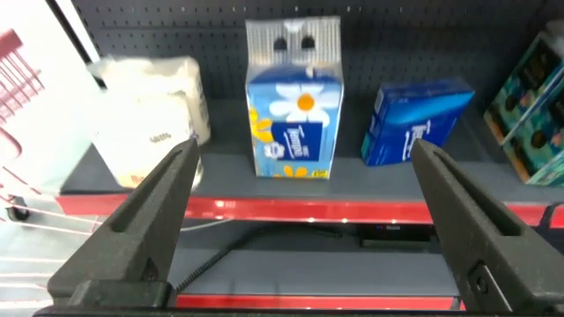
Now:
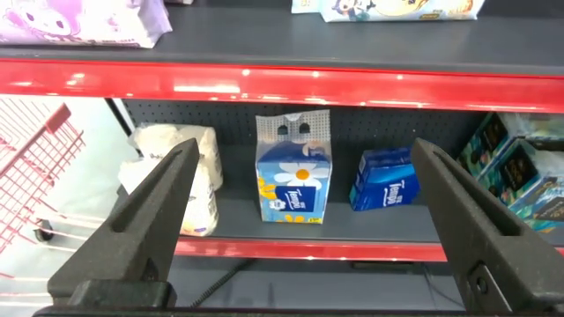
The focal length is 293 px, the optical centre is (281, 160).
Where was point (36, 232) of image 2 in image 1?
[9, 210]
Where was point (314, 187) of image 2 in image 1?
[320, 124]
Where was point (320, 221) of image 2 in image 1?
[326, 175]
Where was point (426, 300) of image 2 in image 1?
[447, 282]
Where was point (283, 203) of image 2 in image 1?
[281, 149]
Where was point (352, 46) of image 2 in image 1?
out of view
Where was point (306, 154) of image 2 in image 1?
[310, 76]
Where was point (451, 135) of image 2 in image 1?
[479, 84]
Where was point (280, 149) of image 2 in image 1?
[277, 70]
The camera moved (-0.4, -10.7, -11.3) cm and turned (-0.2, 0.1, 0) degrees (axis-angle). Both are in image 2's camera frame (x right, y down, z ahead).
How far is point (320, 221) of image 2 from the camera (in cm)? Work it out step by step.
In image 1: (326, 175)
Lens distortion: small
With the camera's turn undone = (326, 175) rotated by (0.2, -0.1, 0) degrees = (325, 174)
Parallax in y = 174 - 221 = -47 px
Pixels from centre = 174 - 160 = 14 px
Depth = (focal length × move down - pixels from centre × move ahead) / parallax = (293 × (-10.7) - 14 × (-11.3)) / (-47) = (-3135.1 - (-158.2)) / (-47) = -2976.9 / (-47) = 63.3 cm
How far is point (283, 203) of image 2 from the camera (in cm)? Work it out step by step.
In image 1: (281, 149)
Lens distortion: small
With the camera's turn undone = (281, 149) rotated by (0.2, -0.1, 0) degrees = (280, 148)
Parallax in y = 148 - 203 = -55 px
Pixels from centre = 148 - 160 = -12 px
Depth = (focal length × move down - pixels from centre × move ahead) / parallax = (293 × (-10.7) - (-12) × (-11.3)) / (-55) = (-3135.1 - 135.6) / (-55) = -3270.7 / (-55) = 59.5 cm
